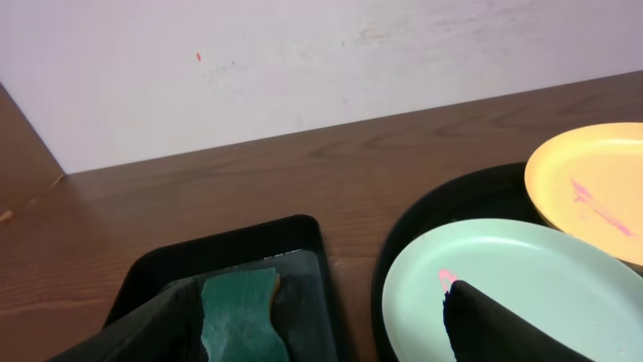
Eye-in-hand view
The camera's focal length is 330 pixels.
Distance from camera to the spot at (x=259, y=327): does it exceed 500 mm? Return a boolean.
false
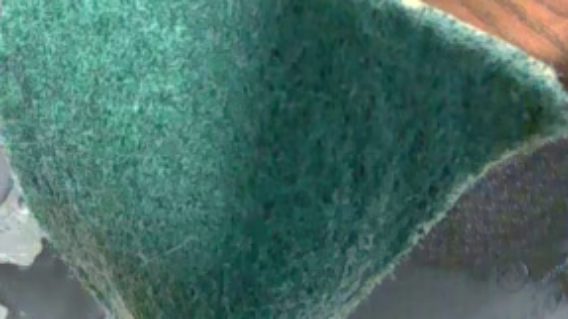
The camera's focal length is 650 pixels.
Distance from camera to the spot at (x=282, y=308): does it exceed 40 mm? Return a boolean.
true
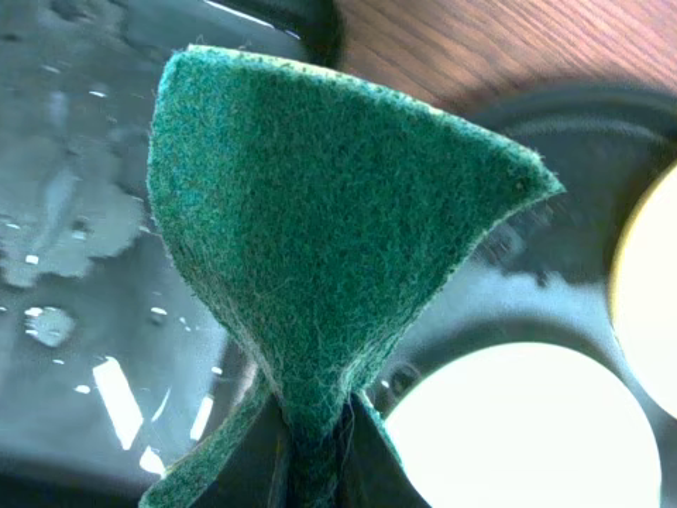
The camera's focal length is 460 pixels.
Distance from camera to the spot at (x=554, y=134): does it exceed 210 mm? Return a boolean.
true
